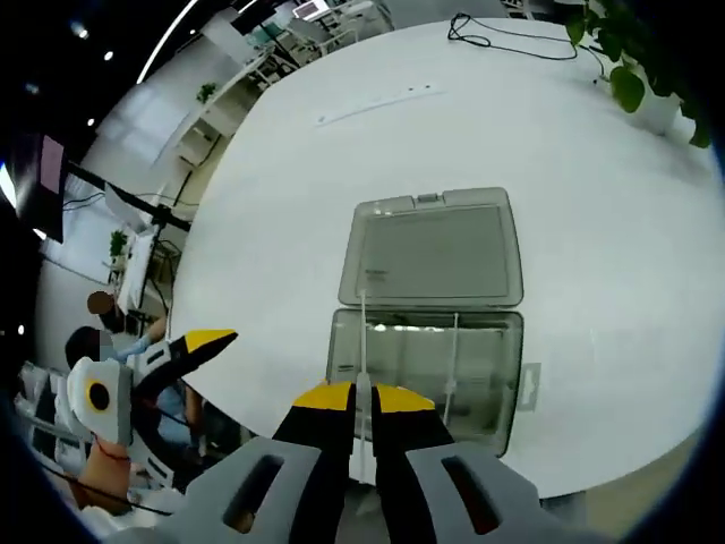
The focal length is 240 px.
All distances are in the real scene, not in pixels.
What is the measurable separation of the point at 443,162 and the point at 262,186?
0.356 metres

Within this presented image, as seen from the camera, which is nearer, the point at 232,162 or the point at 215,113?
the point at 232,162

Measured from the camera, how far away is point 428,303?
0.194m

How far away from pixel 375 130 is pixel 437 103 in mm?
116

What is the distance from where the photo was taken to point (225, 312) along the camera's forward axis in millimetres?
371

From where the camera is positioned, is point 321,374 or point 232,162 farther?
point 232,162

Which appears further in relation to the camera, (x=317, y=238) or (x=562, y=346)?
(x=317, y=238)

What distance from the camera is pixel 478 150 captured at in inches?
9.63

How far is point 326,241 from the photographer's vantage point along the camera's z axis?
30.6 cm

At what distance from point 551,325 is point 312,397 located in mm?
204

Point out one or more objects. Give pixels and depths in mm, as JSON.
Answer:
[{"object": "thin upright strip", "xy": [453, 357], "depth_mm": 197}]

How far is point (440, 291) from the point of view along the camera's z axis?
19.5 centimetres

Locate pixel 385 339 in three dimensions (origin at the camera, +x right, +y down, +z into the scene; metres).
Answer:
(0.022, 0.062, 0.232)

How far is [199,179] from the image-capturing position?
3077mm

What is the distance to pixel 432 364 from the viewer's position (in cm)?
20.4

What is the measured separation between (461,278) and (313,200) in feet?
0.821

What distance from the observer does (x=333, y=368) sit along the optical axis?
205 mm

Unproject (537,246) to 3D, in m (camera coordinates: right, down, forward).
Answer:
(0.170, -0.030, 0.188)
